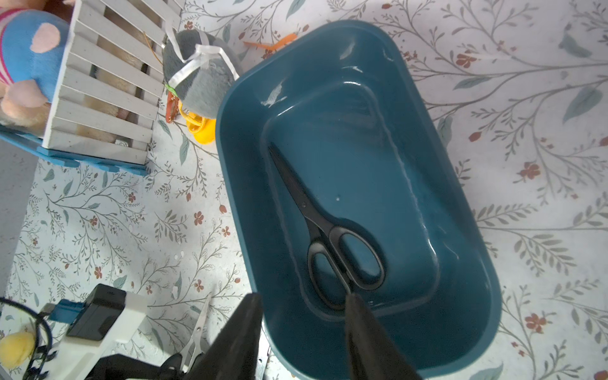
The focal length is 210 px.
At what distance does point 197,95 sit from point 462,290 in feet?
0.972

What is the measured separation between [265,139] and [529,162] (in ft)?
0.830

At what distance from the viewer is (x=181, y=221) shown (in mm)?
300

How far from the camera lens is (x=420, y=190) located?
7.77 inches

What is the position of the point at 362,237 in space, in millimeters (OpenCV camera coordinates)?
(62, 48, 214)

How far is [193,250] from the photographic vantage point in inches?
11.41

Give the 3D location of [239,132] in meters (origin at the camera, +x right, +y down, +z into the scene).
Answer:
(-0.065, -0.054, 0.228)

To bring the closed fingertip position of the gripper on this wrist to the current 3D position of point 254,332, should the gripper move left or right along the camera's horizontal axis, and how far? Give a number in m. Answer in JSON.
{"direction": "left", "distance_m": 0.019}

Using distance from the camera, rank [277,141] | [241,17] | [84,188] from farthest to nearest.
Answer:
1. [84,188]
2. [241,17]
3. [277,141]

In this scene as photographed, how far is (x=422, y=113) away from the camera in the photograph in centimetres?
14.8

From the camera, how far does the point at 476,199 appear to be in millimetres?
190

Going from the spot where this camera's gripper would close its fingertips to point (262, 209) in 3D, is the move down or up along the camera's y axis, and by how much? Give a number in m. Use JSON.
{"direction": "up", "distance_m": 0.029}

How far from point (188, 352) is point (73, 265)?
26.7cm

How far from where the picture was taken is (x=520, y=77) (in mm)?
186

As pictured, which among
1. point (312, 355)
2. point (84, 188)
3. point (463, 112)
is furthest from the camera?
point (84, 188)

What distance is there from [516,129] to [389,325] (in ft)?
0.646

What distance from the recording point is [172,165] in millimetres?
313

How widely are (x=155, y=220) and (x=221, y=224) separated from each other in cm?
11.4

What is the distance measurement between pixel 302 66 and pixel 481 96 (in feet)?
0.549

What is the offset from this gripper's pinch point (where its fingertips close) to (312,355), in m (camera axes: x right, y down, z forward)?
(0.009, 0.080, 0.081)

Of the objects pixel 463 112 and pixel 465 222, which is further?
pixel 463 112

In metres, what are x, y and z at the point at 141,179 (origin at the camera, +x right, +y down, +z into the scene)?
(-0.247, -0.010, 0.329)

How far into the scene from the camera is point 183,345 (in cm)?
28.4

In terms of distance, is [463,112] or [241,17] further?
[241,17]

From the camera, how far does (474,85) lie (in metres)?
0.197

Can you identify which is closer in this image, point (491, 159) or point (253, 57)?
point (491, 159)

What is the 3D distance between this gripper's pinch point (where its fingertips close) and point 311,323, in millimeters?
138
